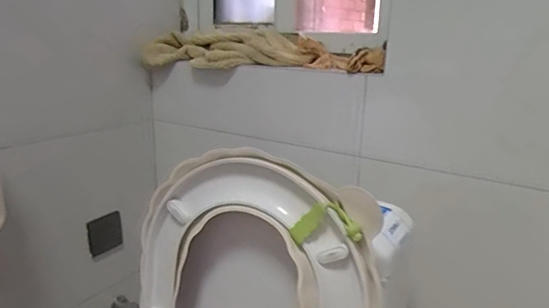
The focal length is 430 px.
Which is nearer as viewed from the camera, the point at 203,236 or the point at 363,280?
the point at 363,280

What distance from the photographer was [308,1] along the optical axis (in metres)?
0.976

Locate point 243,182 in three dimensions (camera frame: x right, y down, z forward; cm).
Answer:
(-4.5, 4.2, 62.9)

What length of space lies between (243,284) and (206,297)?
0.061 m

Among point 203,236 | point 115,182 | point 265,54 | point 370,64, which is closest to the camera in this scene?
point 203,236

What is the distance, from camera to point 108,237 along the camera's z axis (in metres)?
1.115

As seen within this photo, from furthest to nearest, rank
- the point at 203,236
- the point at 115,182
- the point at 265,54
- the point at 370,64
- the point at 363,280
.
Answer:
the point at 115,182, the point at 265,54, the point at 370,64, the point at 203,236, the point at 363,280

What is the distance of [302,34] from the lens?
956 mm

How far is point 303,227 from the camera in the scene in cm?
53.4

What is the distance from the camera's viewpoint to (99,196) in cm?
108.3

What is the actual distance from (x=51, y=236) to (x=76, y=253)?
7.5 cm

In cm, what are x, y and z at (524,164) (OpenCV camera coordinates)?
(47.1, 1.9, 81.1)

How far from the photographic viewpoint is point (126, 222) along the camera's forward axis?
116.5cm

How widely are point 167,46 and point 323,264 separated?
79.4 centimetres

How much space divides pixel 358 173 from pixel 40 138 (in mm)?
688

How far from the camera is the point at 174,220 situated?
26.34 inches

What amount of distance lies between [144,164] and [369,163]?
60.8 cm

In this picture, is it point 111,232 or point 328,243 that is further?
point 111,232

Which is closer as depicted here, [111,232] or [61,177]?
[61,177]

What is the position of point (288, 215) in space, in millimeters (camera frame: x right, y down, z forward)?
(20, 92, 645)

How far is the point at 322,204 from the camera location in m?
0.524

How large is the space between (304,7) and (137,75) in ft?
1.599

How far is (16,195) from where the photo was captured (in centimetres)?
96.6
